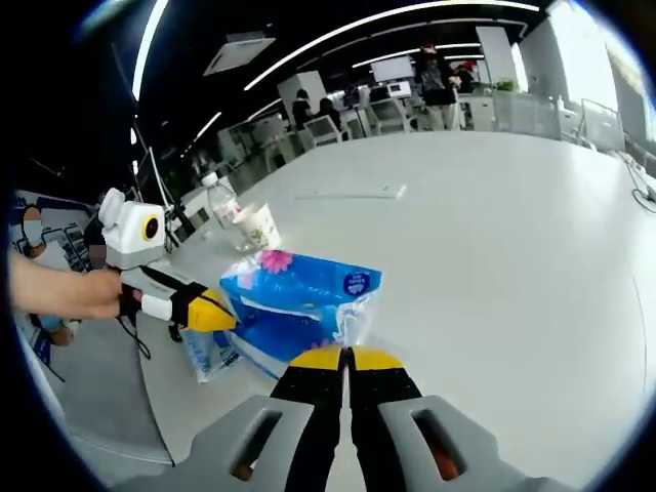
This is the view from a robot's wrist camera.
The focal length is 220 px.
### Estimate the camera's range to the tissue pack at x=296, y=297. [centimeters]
about 16.9 cm

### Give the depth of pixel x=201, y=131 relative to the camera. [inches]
about 148.8 in

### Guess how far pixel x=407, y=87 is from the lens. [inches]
about 96.6 in

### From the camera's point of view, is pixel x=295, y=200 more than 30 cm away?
yes

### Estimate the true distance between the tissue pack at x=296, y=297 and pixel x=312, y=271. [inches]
about 1.1 in

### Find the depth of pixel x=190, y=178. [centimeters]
about 395.1 cm

